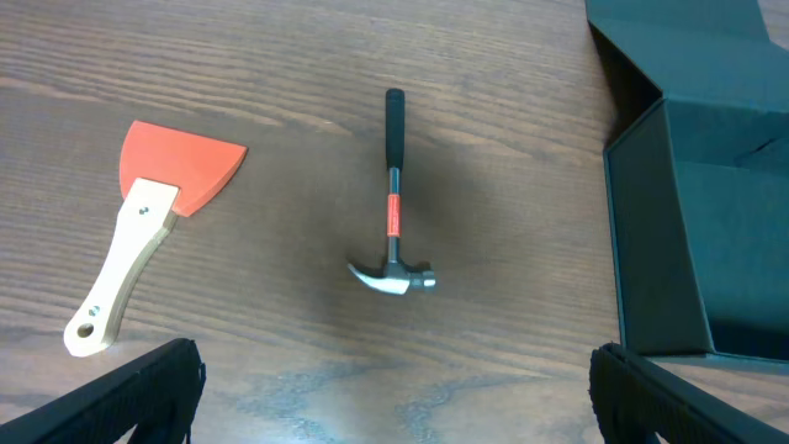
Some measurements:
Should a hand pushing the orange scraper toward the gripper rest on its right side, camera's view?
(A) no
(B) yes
(A) no

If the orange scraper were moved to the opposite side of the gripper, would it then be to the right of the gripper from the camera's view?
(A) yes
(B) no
(A) yes

